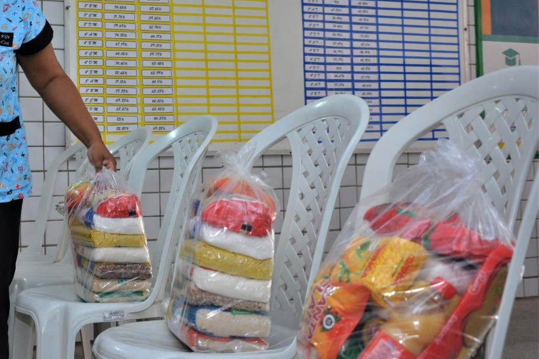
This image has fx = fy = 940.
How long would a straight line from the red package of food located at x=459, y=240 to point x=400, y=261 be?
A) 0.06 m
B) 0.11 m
B
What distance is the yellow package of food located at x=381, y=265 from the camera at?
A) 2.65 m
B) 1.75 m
B
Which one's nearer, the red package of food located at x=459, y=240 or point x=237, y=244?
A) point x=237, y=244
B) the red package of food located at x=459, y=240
B
